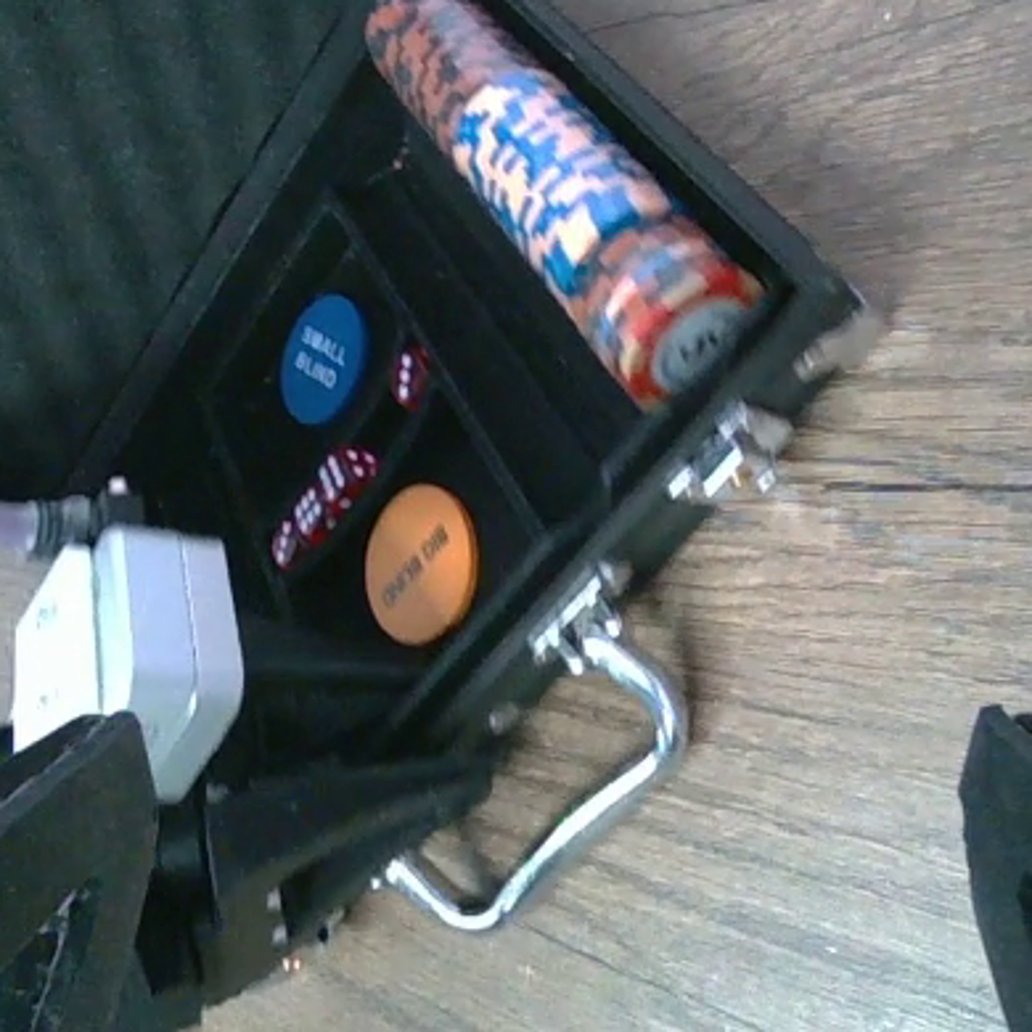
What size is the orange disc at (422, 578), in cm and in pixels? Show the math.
True size ~ 4.8 cm
Edges: (422, 485), (422, 644)
Apparent size = 644 - 485 = 159 px
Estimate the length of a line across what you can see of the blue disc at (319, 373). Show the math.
True size ~ 4.7 cm
Edges: (304, 421), (345, 298)
Apparent size = sqrt((345 - 304)**2 + (421 - 298)**2) = 130 px
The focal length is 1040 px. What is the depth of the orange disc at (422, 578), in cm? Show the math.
Depth = focal length * true size / apparent size = 1040 * 4.8 / 159 = 31.4 cm
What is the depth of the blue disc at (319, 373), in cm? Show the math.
Depth = focal length * true size / apparent size = 1040 * 4.7 / 130 = 37.6 cm
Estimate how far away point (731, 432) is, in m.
0.226
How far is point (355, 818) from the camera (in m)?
0.246
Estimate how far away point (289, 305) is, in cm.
38.1
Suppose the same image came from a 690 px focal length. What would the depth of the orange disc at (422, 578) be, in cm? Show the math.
Depth = focal length * true size / apparent size = 690 * 4.8 / 159 = 20.8 cm
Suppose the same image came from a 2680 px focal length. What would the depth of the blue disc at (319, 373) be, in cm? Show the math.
Depth = focal length * true size / apparent size = 2680 * 4.7 / 130 = 96.9 cm
